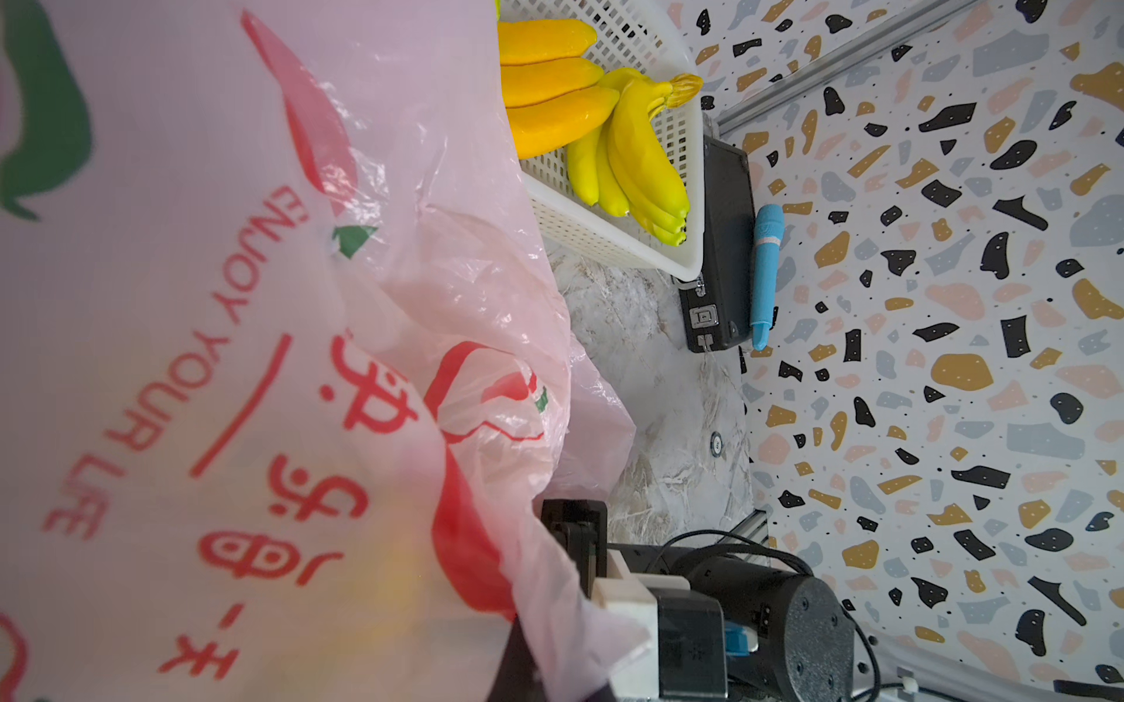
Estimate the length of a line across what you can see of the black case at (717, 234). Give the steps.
Physical size ~ 30.6 cm
Edges: (713, 350), (722, 142)
Apparent size = sqrt((722 - 713)**2 + (350 - 142)**2) = 208 px
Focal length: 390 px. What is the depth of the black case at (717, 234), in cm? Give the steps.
Distance = focal length * physical size / apparent size = 390 * 30.6 / 208 = 57.4 cm
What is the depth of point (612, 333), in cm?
49.0
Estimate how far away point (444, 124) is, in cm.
13.7
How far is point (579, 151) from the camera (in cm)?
42.3
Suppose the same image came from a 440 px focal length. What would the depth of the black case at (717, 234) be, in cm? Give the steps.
Distance = focal length * physical size / apparent size = 440 * 30.6 / 208 = 64.7 cm
